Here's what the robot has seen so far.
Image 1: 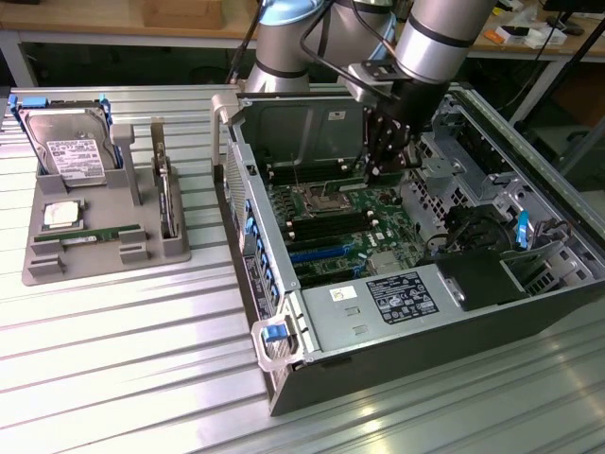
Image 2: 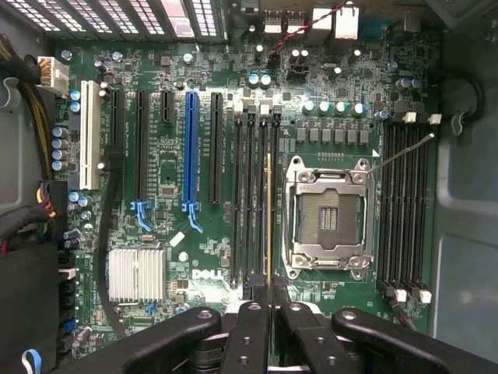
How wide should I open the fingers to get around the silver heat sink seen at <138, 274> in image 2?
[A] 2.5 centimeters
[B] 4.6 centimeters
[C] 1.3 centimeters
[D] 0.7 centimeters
B
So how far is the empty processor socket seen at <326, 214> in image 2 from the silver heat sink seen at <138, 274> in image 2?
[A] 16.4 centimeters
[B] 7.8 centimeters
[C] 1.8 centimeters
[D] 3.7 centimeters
A
